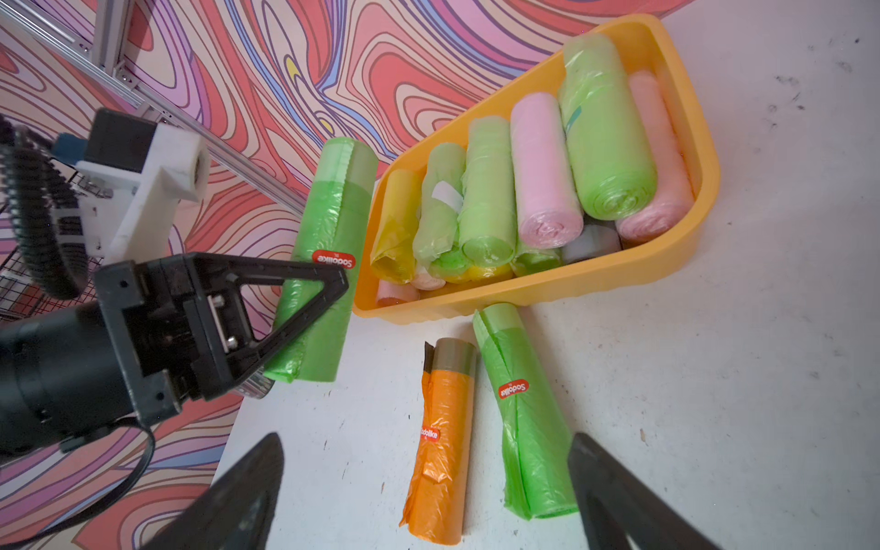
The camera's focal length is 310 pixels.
gripper lateral delta to the pale green roll at pixel column 487, row 220 = Right by 5.0 centimeters
pre-approach gripper alignment for the red label at pixel column 334, row 258 = Left by 5.8 centimeters, up by 1.0 centimeters
gripper advance to level with the shallow orange-yellow plastic storage box at pixel column 643, row 264 = 11.9 centimeters
fingers to the pale green roll at pixel column 487, row 220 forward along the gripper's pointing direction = 18.9 centimeters
the shallow orange-yellow plastic storage box at pixel column 643, row 264 left-right relation to gripper = Right
TCP to the red label at pixel column 334, row 258 along tool axis = 11.3 centimeters
